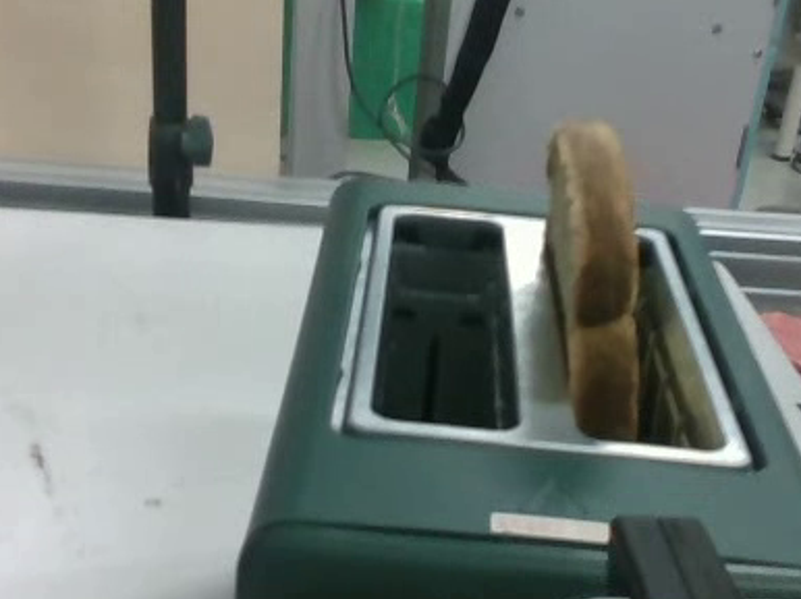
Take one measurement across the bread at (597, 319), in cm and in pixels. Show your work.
Actual size ≈ 7.5 cm
Edge pixels: (584, 123), (605, 438)
Size in the image = √((605 - 584)² + (438 - 123)²) = 316 px
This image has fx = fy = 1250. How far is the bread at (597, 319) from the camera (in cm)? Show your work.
Depth = focal length × actual size / size in the image = 1250 × 7.5 / 316 = 29.7 cm
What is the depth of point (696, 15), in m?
1.065
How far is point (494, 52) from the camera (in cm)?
105.7
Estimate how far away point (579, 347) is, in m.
0.274
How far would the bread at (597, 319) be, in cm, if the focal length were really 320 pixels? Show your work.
Depth = focal length × actual size / size in the image = 320 × 7.5 / 316 = 7.6 cm
